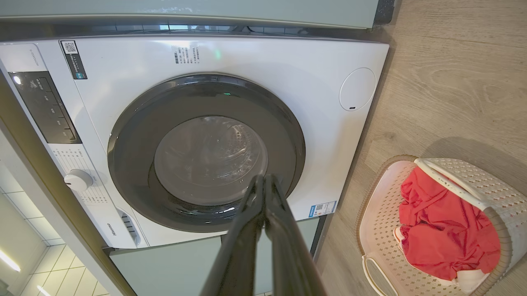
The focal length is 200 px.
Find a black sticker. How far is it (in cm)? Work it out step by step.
Pixel: (73, 59)
Opposite edges: (67, 41), (80, 79)
Apparent size = sqrt((80 - 67)^2 + (79 - 41)^2) = 40 px
True size: about 7.1 cm
Depth = focal length * true size / apparent size = 200 * 7.1 / 40 = 35.5 cm
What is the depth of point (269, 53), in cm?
44.7
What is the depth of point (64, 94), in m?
0.40
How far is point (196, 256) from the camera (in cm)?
75.0
